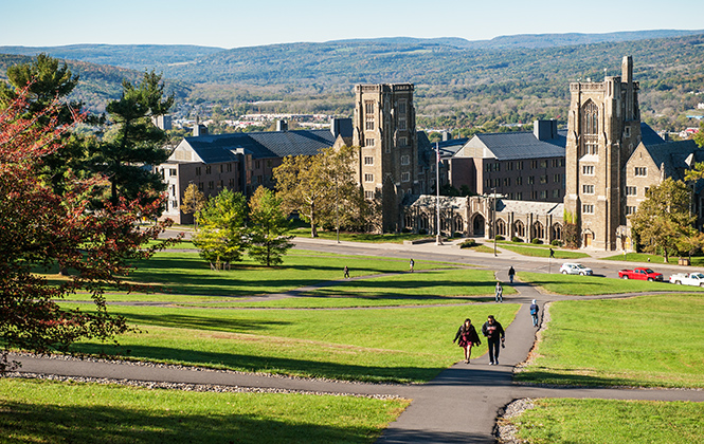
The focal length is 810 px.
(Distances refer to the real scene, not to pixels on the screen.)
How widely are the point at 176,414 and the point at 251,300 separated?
3393 centimetres

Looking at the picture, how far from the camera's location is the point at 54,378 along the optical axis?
2583 centimetres

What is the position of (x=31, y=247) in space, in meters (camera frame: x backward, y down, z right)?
(-18.98, 0.61, -7.56)

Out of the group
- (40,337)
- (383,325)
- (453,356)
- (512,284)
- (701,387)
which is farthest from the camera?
(512,284)

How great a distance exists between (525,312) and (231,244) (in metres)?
31.2

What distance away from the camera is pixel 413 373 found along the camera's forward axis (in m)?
30.3

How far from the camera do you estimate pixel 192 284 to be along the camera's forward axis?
6169 cm

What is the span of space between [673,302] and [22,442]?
51.6 m

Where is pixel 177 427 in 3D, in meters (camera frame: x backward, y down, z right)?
(-21.02, 5.37, -4.56)

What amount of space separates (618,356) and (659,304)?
22.8 metres

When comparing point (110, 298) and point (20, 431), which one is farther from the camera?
point (110, 298)

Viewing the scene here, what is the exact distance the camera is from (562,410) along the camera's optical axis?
25000 mm

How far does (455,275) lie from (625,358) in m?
37.6

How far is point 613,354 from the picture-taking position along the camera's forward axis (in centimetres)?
3847

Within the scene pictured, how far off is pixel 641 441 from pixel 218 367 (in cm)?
1442

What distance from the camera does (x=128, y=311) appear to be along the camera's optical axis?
144ft

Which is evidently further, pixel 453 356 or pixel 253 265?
pixel 253 265

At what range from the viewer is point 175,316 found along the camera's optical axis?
44094 mm

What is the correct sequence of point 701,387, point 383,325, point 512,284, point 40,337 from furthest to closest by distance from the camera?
point 512,284, point 383,325, point 701,387, point 40,337

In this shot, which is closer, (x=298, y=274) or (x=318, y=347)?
(x=318, y=347)

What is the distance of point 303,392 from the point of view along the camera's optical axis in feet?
88.0

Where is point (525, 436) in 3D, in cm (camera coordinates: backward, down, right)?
(-2258, 601, 487)

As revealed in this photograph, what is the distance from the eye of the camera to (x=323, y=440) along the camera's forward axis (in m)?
21.3
